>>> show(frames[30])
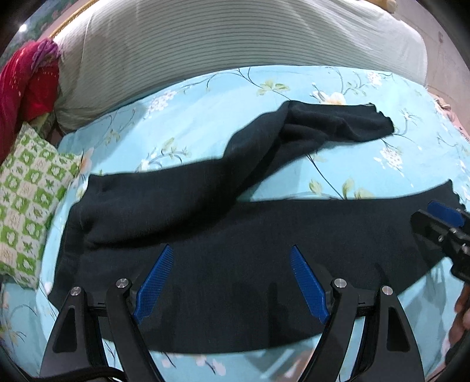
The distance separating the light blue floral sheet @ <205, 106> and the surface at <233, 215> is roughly 9.2 inches.
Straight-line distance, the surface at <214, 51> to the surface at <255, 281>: 17.5 inches.
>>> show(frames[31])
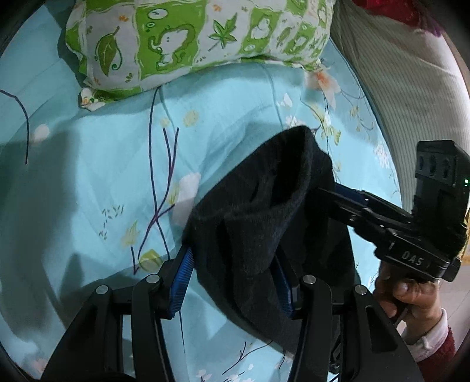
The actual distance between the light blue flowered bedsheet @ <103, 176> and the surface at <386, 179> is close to 20.6 inches.
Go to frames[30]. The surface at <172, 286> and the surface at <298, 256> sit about 5.6 inches from each other.
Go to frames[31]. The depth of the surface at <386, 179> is 12.9 inches.
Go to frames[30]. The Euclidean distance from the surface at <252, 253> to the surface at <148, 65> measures 17.0 inches.
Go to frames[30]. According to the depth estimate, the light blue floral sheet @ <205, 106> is 12.5 inches from the camera.
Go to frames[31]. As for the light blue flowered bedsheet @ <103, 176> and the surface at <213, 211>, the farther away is the surface at <213, 211>.
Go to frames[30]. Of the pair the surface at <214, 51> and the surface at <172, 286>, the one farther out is the surface at <214, 51>.
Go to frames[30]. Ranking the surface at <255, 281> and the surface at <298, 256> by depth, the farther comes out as the surface at <255, 281>.
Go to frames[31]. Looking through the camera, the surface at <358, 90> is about 11.3 inches away.
